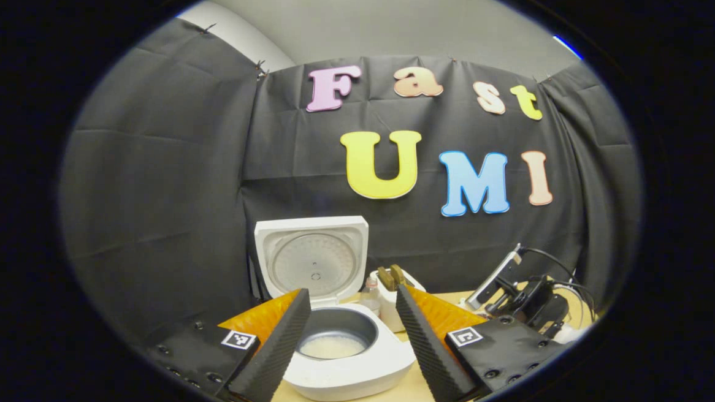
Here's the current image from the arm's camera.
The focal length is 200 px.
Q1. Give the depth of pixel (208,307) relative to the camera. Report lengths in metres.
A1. 0.544 metres

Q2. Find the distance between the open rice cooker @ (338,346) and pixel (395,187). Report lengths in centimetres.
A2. 71.7 centimetres

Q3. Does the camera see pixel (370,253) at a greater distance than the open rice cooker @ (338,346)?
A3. Yes

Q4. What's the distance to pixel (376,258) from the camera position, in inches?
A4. 33.7 inches

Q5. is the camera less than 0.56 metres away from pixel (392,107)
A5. No

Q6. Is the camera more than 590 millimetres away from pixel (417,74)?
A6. Yes

